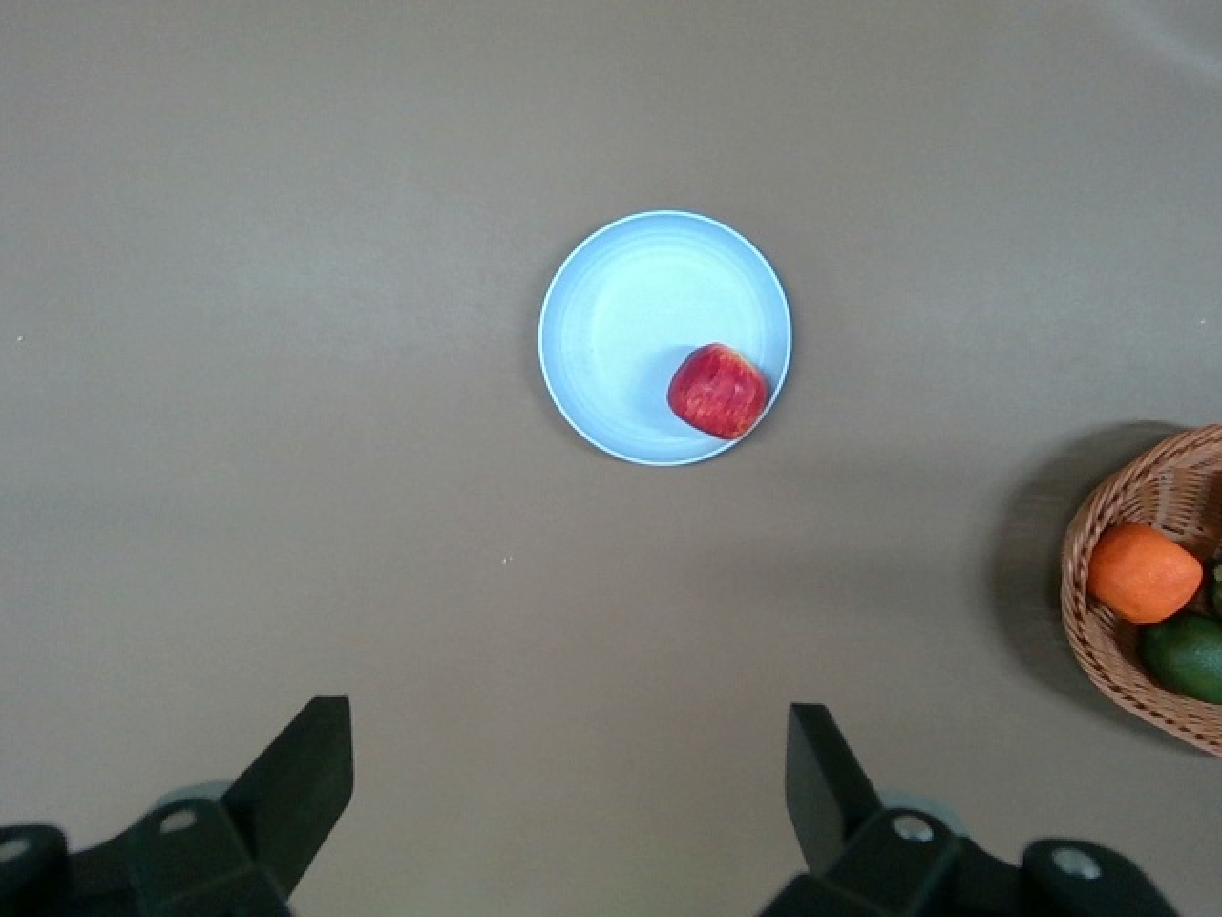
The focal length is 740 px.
<question>How much jaw opening does the red apple at pixel 718,390 require?
[a] 4.3 cm
[b] 7.3 cm</question>
<answer>[b]</answer>
<question>Where along the depth axis is the oval woven basket at pixel 1169,488, counting from the camera?
[a] 125.6 cm
[b] 27.4 cm
[c] 12.8 cm
[d] 58.7 cm</question>
<answer>[d]</answer>
<question>Quick one: depth of the blue plate at pixel 663,285?
[a] 122.7 cm
[b] 59.4 cm</question>
<answer>[b]</answer>
<question>What depth does the camera see the red apple at pixel 718,390 at?
[a] 56.0 cm
[b] 169.6 cm
[c] 32.2 cm
[d] 97.5 cm</question>
<answer>[a]</answer>
